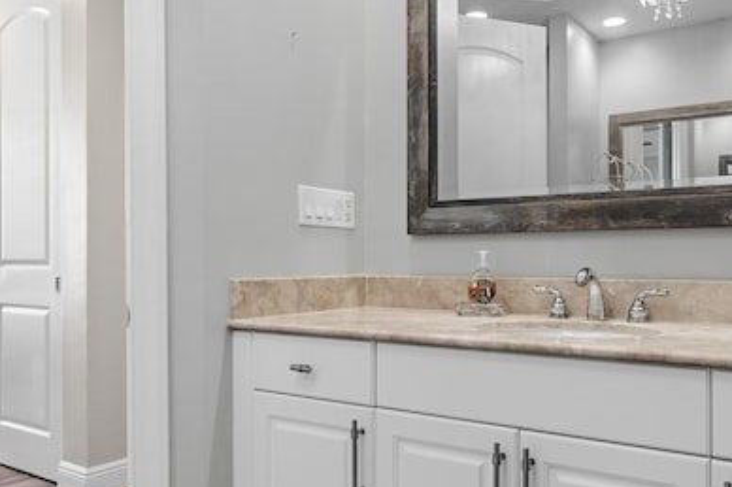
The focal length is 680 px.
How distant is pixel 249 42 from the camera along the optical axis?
1784mm

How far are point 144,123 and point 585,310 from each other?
1167 mm

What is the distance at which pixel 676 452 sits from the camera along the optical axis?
1.06m

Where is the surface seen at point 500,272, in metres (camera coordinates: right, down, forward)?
(0.39, 0.08, 1.91)

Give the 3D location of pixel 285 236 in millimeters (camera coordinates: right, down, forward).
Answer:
(-212, -16, 1865)

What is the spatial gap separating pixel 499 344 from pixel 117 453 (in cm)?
229

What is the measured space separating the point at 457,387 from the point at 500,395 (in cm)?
10

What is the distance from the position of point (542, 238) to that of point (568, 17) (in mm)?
599

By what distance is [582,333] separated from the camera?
1.59 metres

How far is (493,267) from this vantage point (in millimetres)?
1926

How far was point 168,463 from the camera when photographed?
159 centimetres

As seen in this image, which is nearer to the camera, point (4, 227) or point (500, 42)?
point (500, 42)

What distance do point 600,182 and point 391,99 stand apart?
717 mm

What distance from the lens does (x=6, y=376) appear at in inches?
132

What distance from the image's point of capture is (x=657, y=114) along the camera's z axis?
166 centimetres

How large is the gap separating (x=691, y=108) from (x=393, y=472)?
3.65 ft

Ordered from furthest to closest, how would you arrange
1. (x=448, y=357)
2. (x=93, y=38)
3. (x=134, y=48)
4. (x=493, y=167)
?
(x=93, y=38) → (x=493, y=167) → (x=134, y=48) → (x=448, y=357)

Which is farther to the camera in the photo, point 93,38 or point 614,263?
point 93,38

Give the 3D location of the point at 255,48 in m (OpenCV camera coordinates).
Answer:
(-0.28, -0.50, 1.80)

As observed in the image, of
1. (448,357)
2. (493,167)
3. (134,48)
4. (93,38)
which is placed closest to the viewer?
(448,357)

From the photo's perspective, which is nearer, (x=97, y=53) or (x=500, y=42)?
(x=500, y=42)

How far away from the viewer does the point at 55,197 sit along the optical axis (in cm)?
309

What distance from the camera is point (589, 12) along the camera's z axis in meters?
1.78
